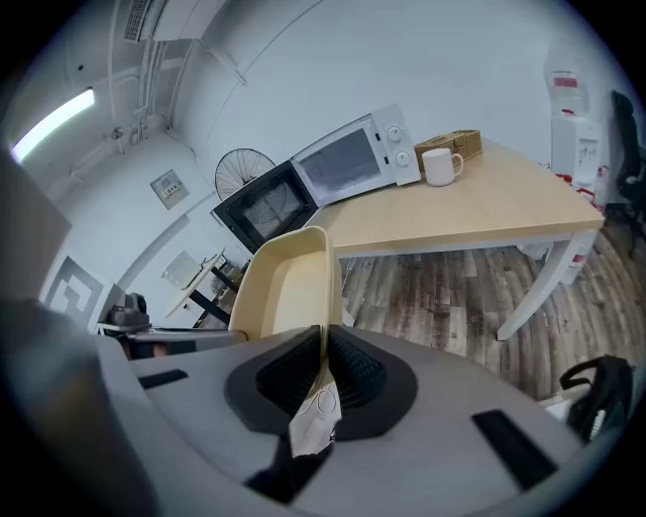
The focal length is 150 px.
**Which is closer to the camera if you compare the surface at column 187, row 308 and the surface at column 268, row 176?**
the surface at column 268, row 176

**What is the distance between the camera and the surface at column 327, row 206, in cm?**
70 cm

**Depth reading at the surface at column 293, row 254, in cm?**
20 cm

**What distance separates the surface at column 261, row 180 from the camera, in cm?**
48 cm

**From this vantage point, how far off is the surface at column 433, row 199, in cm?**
35 cm

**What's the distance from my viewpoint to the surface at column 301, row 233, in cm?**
18 cm

